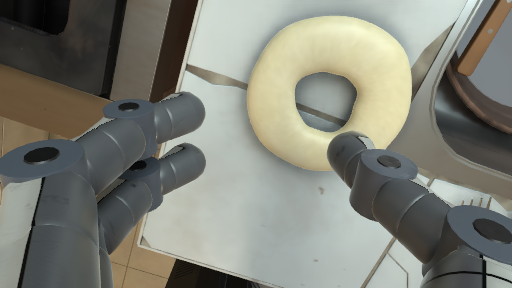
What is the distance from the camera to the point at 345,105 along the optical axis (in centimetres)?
21.2

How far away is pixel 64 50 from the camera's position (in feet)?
0.679

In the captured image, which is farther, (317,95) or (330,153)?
(317,95)

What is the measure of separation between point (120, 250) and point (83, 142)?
4.892ft

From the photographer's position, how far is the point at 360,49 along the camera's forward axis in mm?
182

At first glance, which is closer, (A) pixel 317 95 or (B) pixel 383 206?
(B) pixel 383 206

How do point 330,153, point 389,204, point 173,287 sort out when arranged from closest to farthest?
point 389,204
point 330,153
point 173,287

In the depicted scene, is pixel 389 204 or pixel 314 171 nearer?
pixel 389 204

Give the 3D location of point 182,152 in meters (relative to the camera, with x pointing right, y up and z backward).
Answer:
(-0.030, -0.003, -0.125)

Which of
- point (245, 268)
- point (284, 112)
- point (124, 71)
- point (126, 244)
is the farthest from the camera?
point (126, 244)

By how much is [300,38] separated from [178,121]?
4.10 inches

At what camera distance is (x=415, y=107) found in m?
0.210

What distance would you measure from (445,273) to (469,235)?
0.046 ft

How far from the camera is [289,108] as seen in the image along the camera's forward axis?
0.651 feet

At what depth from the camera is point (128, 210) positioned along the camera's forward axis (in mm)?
98

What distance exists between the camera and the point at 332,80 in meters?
0.206

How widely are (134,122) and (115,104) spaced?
0.013m

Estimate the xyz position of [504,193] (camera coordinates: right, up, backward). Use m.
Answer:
(0.184, -0.037, -0.230)

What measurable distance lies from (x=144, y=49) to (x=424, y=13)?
0.182 m

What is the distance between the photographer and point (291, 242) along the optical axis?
10.04 inches

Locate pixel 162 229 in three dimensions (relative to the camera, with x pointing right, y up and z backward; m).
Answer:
(-0.077, -0.071, -0.256)

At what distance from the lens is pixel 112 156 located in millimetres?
85

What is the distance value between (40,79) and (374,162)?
23.6cm
